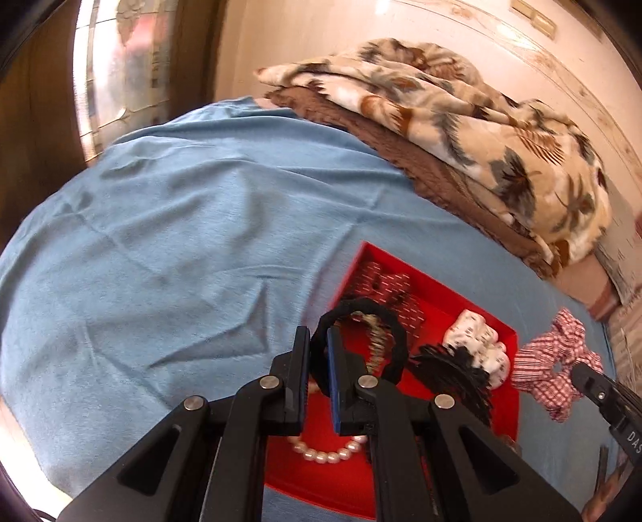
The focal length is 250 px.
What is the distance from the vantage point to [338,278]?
25.9cm

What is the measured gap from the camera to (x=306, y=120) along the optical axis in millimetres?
512

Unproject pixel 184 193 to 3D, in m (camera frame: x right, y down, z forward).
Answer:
(-0.175, -0.099, 0.277)

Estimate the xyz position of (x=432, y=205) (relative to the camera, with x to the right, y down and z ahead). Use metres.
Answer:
(0.226, -0.127, 0.442)

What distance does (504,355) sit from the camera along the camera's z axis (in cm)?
19.0

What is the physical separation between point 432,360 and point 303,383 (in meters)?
0.15

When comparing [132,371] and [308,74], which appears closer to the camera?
[132,371]

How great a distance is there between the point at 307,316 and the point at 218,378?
0.10 metres

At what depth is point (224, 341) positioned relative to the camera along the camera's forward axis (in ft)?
0.60

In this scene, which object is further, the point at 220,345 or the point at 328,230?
the point at 328,230

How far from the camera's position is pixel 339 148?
1.458 feet

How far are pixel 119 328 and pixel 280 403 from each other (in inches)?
7.05

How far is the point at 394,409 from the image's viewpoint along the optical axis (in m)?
0.06

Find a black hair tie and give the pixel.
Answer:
(363, 309)

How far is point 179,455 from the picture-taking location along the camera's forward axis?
0.141 feet

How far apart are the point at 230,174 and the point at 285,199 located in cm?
8.7

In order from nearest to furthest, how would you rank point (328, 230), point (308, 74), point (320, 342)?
point (320, 342) < point (328, 230) < point (308, 74)

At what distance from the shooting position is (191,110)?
2.436ft
